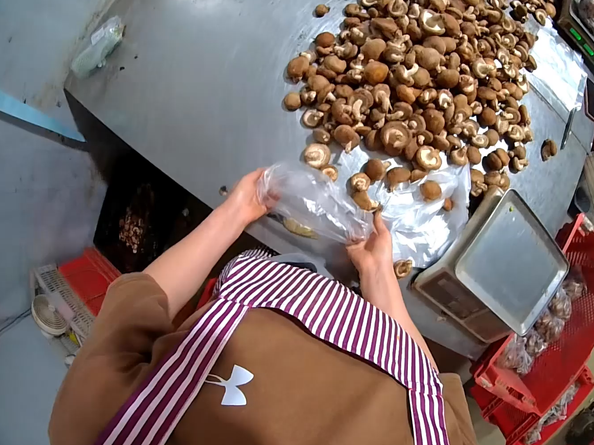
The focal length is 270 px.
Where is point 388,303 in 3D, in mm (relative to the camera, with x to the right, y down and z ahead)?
(155, 142, 439)

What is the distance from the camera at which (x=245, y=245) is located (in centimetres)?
74.3

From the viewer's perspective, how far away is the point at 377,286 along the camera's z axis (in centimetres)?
45.6

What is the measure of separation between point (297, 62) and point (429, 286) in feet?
1.96

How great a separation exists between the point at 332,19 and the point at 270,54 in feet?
0.60

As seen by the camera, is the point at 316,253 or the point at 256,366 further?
the point at 316,253

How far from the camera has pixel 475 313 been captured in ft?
1.77

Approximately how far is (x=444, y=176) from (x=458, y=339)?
17.66 inches

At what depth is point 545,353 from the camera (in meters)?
0.91

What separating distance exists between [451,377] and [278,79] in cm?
72.0

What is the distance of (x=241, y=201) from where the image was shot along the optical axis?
1.604ft

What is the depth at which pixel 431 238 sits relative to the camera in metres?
0.57

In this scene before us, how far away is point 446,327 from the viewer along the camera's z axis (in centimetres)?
60.1

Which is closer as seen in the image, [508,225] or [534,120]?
[508,225]

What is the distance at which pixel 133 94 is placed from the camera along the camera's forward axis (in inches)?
24.91

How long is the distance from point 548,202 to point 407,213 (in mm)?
479

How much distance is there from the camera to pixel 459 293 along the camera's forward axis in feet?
1.74

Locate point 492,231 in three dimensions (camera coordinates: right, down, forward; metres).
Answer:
(0.404, 0.020, 0.464)

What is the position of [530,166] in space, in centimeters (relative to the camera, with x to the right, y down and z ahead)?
(62.3, -15.4, 52.6)

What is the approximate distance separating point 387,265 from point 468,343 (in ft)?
1.41

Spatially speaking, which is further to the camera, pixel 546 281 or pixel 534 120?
pixel 534 120

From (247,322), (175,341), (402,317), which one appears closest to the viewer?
(175,341)

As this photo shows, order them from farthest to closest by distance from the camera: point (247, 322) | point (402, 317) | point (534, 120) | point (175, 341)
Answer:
point (534, 120) > point (402, 317) > point (247, 322) > point (175, 341)
